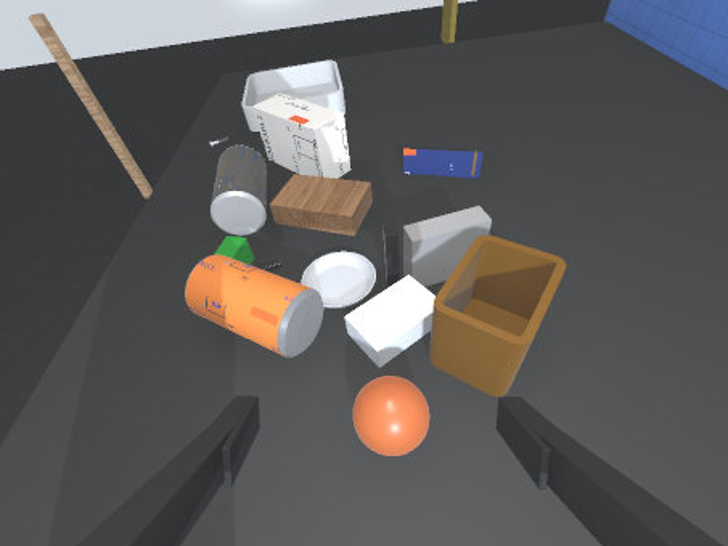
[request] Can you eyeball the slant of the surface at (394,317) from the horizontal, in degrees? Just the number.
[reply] 0
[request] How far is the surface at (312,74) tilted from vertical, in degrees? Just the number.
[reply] 0
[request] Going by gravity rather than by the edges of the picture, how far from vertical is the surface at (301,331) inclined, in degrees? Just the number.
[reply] 0
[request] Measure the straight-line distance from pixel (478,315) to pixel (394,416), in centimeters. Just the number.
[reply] 15.4
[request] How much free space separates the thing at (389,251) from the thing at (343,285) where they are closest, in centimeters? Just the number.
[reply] 1.1
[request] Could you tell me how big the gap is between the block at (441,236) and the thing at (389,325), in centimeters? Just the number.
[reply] 0.5
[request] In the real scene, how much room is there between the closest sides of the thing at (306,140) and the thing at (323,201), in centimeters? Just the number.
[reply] 2.1
